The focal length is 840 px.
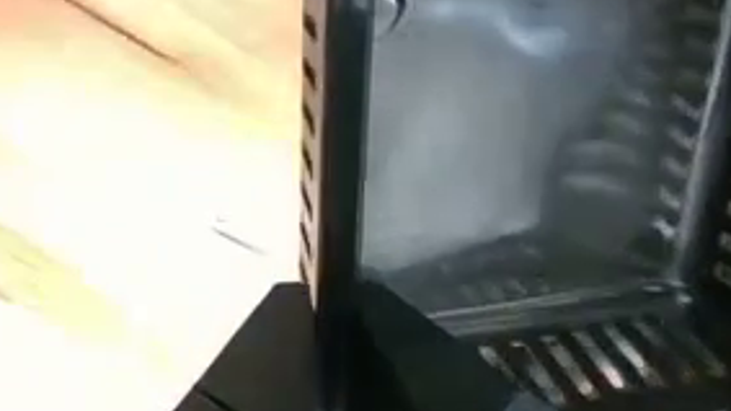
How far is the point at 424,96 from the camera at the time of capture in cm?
17.6

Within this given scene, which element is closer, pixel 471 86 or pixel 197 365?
pixel 471 86

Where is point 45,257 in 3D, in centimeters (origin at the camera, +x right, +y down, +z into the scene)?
(-8.9, 1.4, 22.5)

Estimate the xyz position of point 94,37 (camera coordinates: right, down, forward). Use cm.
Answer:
(-6.7, -4.1, 20.1)

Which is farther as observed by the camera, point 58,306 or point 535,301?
point 58,306

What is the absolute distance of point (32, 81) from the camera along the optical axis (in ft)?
0.666

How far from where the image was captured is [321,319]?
0.316ft

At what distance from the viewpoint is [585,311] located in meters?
0.192

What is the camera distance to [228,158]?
0.221m

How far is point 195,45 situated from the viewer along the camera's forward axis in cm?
20.6

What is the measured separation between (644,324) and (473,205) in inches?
1.77

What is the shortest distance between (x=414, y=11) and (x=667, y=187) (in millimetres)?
72

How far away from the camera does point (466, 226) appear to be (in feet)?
0.609

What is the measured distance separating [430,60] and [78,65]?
8.9 centimetres

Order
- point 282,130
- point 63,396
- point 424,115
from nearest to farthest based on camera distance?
point 424,115, point 282,130, point 63,396

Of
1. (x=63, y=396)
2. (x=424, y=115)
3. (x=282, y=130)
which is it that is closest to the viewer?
(x=424, y=115)

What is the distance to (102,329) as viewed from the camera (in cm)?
23.9

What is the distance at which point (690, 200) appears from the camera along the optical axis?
19.8 centimetres

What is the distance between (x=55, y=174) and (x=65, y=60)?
0.032m

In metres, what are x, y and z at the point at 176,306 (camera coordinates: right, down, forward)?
(-0.055, 0.029, 0.239)

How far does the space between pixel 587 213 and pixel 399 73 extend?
54 millimetres

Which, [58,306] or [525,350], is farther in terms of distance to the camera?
[58,306]

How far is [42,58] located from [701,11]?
15.2cm
